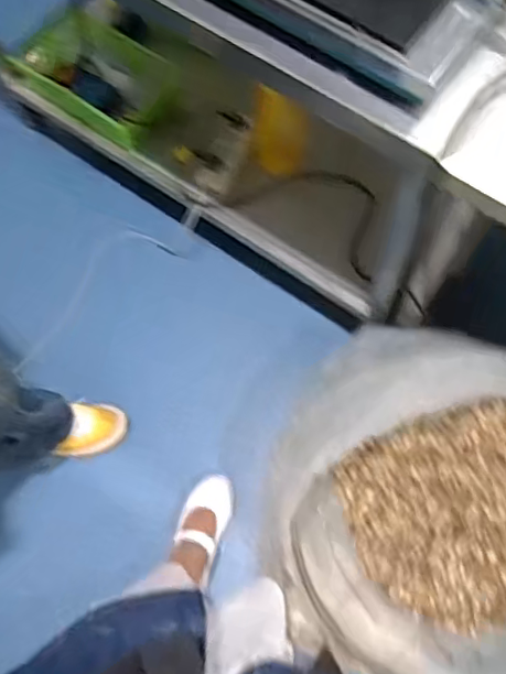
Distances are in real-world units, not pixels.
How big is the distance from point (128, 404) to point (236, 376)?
0.791 ft

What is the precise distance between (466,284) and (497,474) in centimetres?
38.7

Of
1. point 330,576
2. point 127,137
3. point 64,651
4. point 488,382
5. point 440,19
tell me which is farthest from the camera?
point 127,137

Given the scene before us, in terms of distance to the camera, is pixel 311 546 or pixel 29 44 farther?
pixel 29 44

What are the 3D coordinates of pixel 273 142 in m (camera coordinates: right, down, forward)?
(0.044, -0.402, 1.256)

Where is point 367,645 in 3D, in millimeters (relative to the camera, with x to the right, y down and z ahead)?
(201, 535, 1103)

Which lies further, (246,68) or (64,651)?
(246,68)

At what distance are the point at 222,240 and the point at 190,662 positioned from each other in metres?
0.977

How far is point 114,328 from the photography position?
1401 millimetres

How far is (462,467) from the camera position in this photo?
1.101 metres

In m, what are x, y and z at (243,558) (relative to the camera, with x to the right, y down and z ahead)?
(-0.017, 0.422, 1.218)

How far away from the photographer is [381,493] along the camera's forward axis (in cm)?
112.9

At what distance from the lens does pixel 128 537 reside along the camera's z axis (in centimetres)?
128.6

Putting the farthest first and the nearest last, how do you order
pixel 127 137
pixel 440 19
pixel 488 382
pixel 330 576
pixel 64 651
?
1. pixel 127 137
2. pixel 330 576
3. pixel 488 382
4. pixel 440 19
5. pixel 64 651

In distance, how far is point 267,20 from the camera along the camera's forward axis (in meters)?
0.763

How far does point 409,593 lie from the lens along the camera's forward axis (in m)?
1.103

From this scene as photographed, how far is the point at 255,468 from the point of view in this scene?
4.141 feet

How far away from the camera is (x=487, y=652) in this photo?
1061 mm

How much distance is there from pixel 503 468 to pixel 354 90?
71.4 cm

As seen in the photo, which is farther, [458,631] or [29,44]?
[29,44]

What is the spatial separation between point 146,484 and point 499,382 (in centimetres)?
73.3

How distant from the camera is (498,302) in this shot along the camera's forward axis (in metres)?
1.240

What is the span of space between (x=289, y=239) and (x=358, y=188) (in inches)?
7.14
